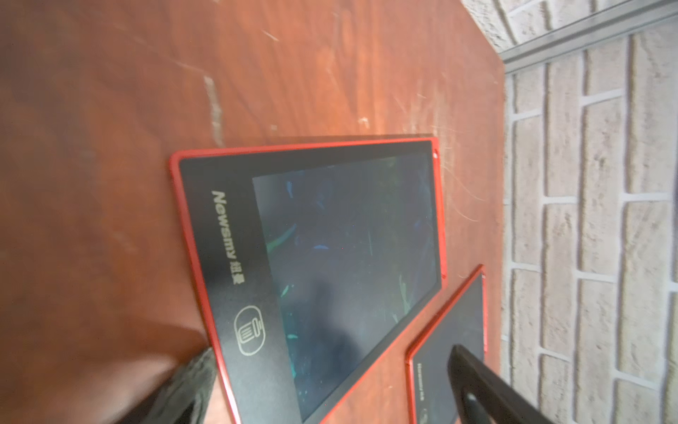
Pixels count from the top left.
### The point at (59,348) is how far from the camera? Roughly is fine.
0.07 m

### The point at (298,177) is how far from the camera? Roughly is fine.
0.12 m

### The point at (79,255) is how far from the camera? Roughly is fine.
0.07 m

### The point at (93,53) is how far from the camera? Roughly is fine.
0.07 m

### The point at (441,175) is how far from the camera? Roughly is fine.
0.24 m

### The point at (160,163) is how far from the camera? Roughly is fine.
0.08 m

